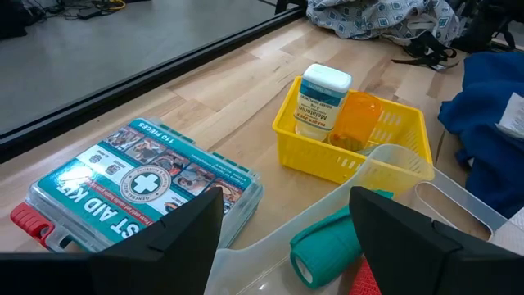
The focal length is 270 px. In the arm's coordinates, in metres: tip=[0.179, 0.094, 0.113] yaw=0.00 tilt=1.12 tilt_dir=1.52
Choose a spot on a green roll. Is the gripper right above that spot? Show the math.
Green roll: pixel (326, 250)
Where the gripper would land: (260, 291)
Error right in the picture: about 0.046 m
Error up in the picture: about 0.022 m
Picture right, in the arm's axes = (cos(yaw), sin(yaw)) = (cos(0.00), sin(0.00)) = (1.000, 0.000)
Picture up, in the arm's axes = (-sin(yaw), cos(yaw)) = (0.000, 1.000)
Move = error right * picture right + error up * picture up = 0.046 * (1.000, 0.000) + 0.022 * (0.000, 1.000) = (0.046, 0.022) m
Goal = tip + move = (0.179, 0.094) + (0.046, 0.022) = (0.225, 0.116) m
Distance to move = sqrt(0.046^2 + 0.022^2) = 0.051 m
Lined up (within 0.02 m)? 0.051 >= 0.02, so no
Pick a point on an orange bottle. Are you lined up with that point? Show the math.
Orange bottle: pixel (359, 115)
Where the gripper would land: (260, 291)
Error right in the picture: about 0.104 m
Error up in the picture: about 0.172 m
Picture right, in the arm's axes = (cos(yaw), sin(yaw)) = (cos(0.00), sin(0.00)) = (1.000, 0.000)
Picture up, in the arm's axes = (-sin(yaw), cos(yaw)) = (0.000, 1.000)
Move = error right * picture right + error up * picture up = 0.104 * (1.000, 0.000) + 0.172 * (0.000, 1.000) = (0.104, 0.172) m
Goal = tip + move = (0.179, 0.094) + (0.104, 0.172) = (0.283, 0.266) m
Distance to move = sqrt(0.104^2 + 0.172^2) = 0.201 m
Lined up (within 0.02 m)? 0.201 >= 0.02, so no
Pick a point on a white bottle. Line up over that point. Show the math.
White bottle: pixel (326, 82)
Where the gripper would land: (260, 291)
Error right in the picture: about 0.055 m
Error up in the picture: about 0.169 m
Picture right, in the arm's axes = (cos(yaw), sin(yaw)) = (cos(0.00), sin(0.00)) = (1.000, 0.000)
Picture up, in the arm's axes = (-sin(yaw), cos(yaw)) = (0.000, 1.000)
Move = error right * picture right + error up * picture up = 0.055 * (1.000, 0.000) + 0.169 * (0.000, 1.000) = (0.055, 0.169) m
Goal = tip + move = (0.179, 0.094) + (0.055, 0.169) = (0.234, 0.263) m
Distance to move = sqrt(0.055^2 + 0.169^2) = 0.178 m
Lined up to begin with (within 0.02 m)? 0.178 >= 0.02, so no
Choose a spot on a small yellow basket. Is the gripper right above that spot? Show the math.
Small yellow basket: pixel (306, 155)
Where the gripper would land: (260, 291)
Error right in the picture: about 0.041 m
Error up in the picture: about 0.117 m
Picture right, in the arm's axes = (cos(yaw), sin(yaw)) = (cos(0.00), sin(0.00)) = (1.000, 0.000)
Picture up, in the arm's axes = (-sin(yaw), cos(yaw)) = (0.000, 1.000)
Move = error right * picture right + error up * picture up = 0.041 * (1.000, 0.000) + 0.117 * (0.000, 1.000) = (0.041, 0.117) m
Goal = tip + move = (0.179, 0.094) + (0.041, 0.117) = (0.220, 0.211) m
Distance to move = sqrt(0.041^2 + 0.117^2) = 0.124 m
Lined up (within 0.02 m)? 0.124 >= 0.02, so no
